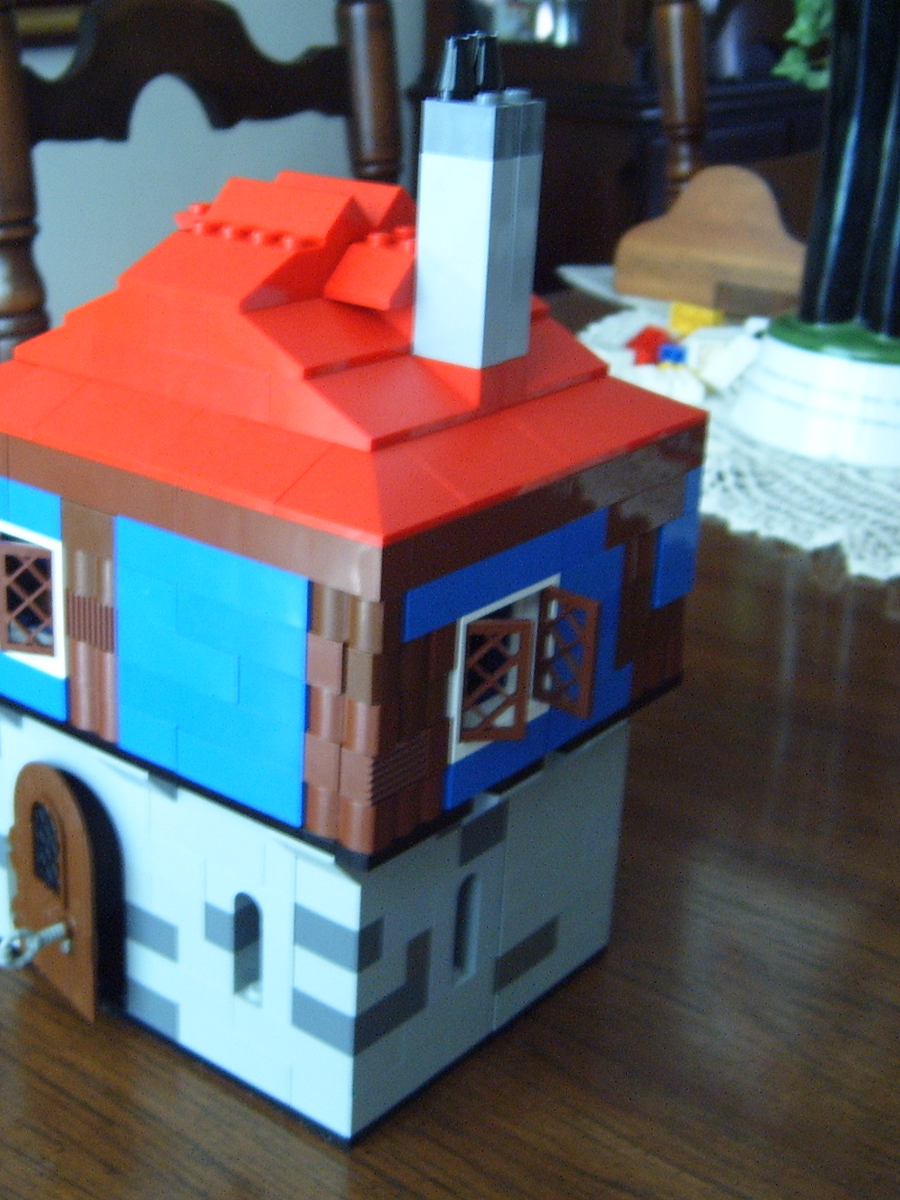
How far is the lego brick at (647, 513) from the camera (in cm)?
35.5
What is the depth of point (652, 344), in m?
0.976
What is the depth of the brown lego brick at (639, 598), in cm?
35.9
